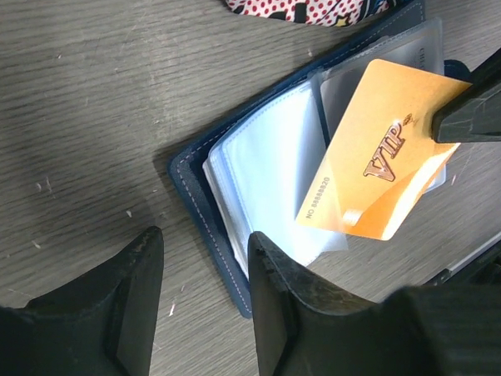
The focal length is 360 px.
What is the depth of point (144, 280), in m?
0.103
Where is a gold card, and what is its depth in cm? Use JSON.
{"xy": [384, 159], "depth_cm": 16.0}
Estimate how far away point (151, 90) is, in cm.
12.8
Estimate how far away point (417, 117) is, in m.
0.148
